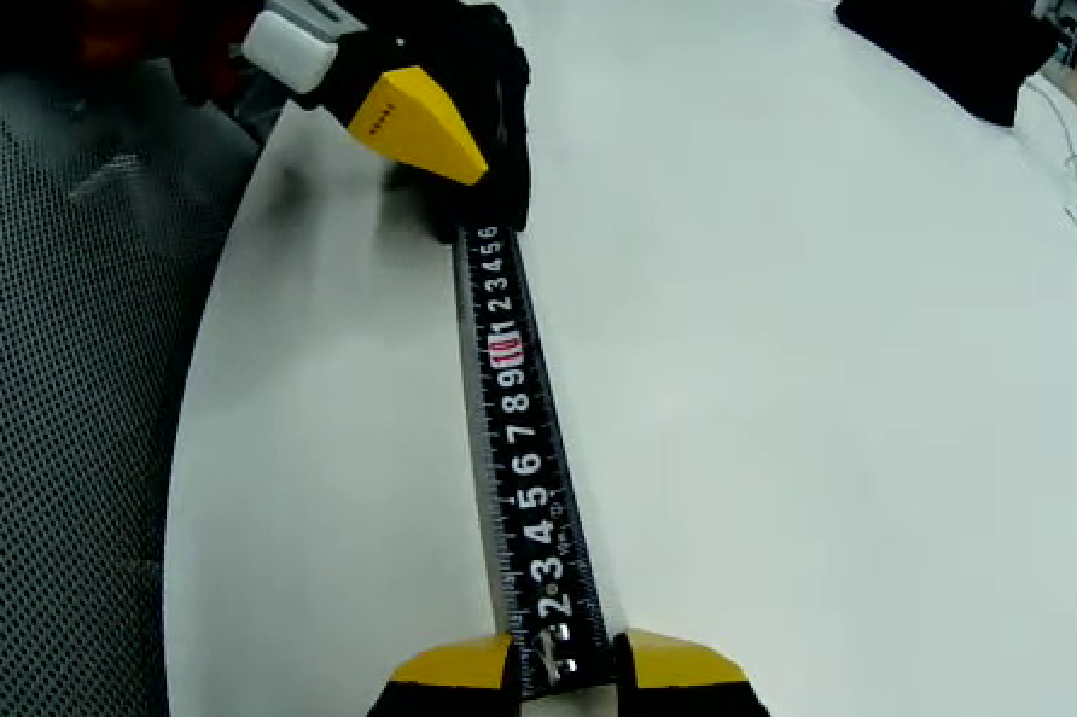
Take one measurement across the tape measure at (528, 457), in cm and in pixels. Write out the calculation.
Physical span ≈ 2.5 cm
Opposite edges: (476, 469), (561, 450)
Span in the image = √((561 - 476)² + (469 - 450)²) = 87 px
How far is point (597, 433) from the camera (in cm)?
15.6
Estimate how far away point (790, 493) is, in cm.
14.2
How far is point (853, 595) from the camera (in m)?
0.125
